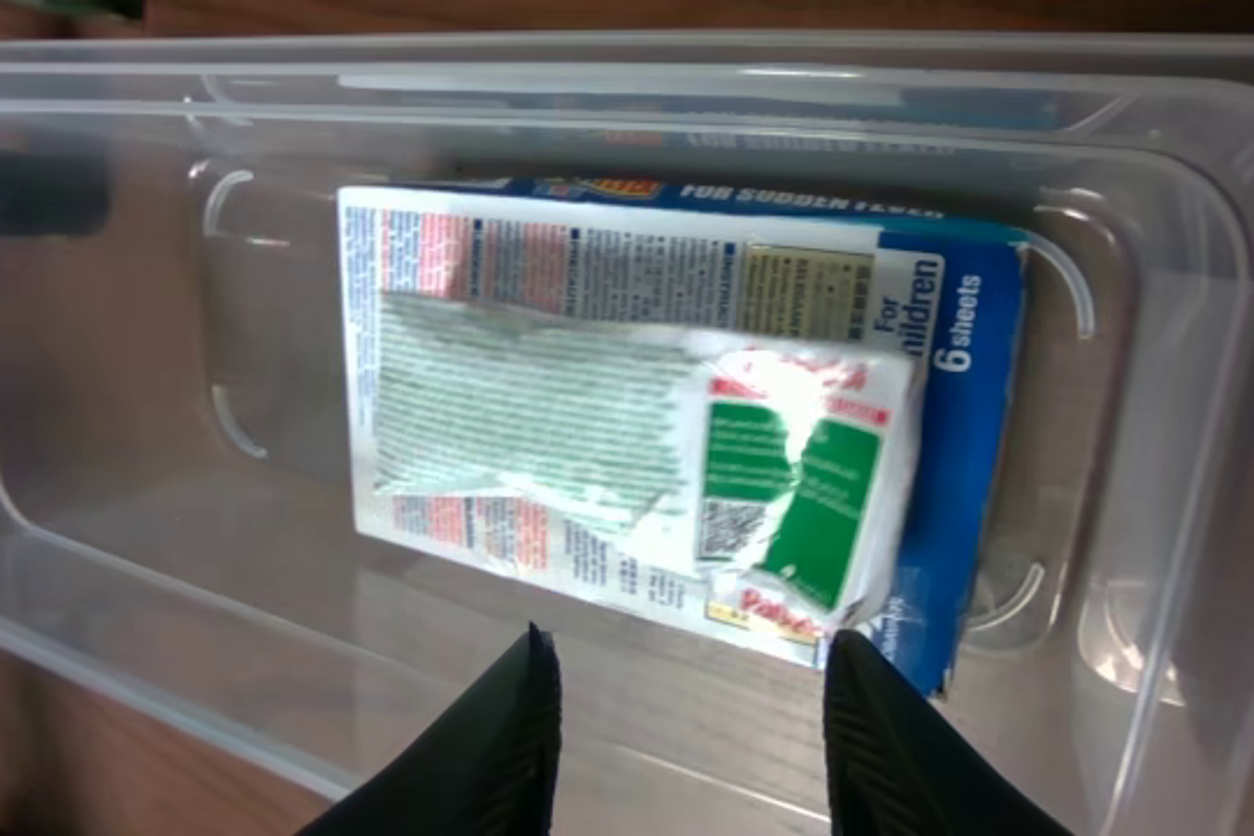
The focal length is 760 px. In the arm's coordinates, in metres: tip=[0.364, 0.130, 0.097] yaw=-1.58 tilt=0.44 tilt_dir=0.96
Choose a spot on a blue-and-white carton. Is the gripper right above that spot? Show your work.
Blue-and-white carton: pixel (630, 270)
Where the gripper would land: (789, 556)
Error right in the image ≈ -0.044 m
Error up in the image ≈ 0.052 m
Image right, in the arm's axes = (cos(yaw), sin(yaw)) = (cos(-1.58), sin(-1.58)) = (-0.009, -1.000)
Image up, in the arm's axes = (-sin(yaw), cos(yaw)) = (1.000, -0.009)
Move = error right * image right + error up * image up = -0.044 * (-0.009, -1.000) + 0.052 * (1.000, -0.009) = (0.052, 0.044) m
Target = tip + move = (0.364, 0.130) + (0.052, 0.044) = (0.416, 0.174) m
Length of the move = sqrt(0.052^2 + 0.044^2) = 0.068 m
Lined up (within 0.02 m)? 0.068 >= 0.02, so no
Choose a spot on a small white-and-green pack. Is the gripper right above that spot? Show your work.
Small white-and-green pack: pixel (804, 502)
Where the gripper would land: (789, 556)
Error right in the image ≈ 0.003 m
Error up in the image ≈ 0.010 m
Image right, in the arm's axes = (cos(yaw), sin(yaw)) = (cos(-1.58), sin(-1.58)) = (-0.009, -1.000)
Image up, in the arm's axes = (-sin(yaw), cos(yaw)) = (1.000, -0.009)
Move = error right * image right + error up * image up = 0.003 * (-0.009, -1.000) + 0.010 * (1.000, -0.009) = (0.010, -0.003) m
Target = tip + move = (0.364, 0.130) + (0.010, -0.003) = (0.374, 0.127) m
Length of the move = sqrt(0.010^2 + (-0.003)^2) = 0.010 m
Lined up (within 0.02 m)? 0.010 < 0.02, so yes
